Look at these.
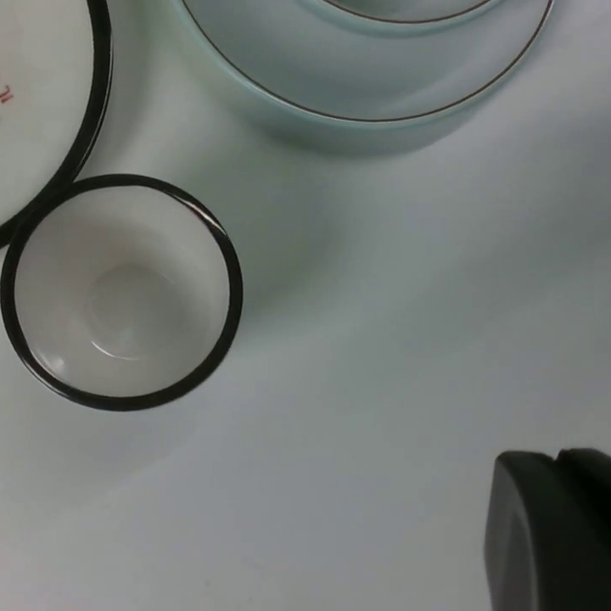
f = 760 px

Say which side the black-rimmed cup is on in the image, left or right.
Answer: left
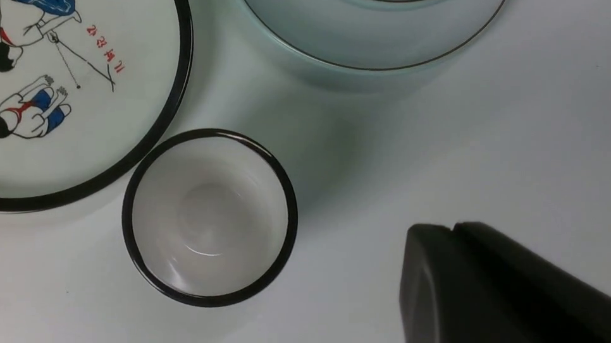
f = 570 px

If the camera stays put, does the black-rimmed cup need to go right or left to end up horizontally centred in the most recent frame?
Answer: right
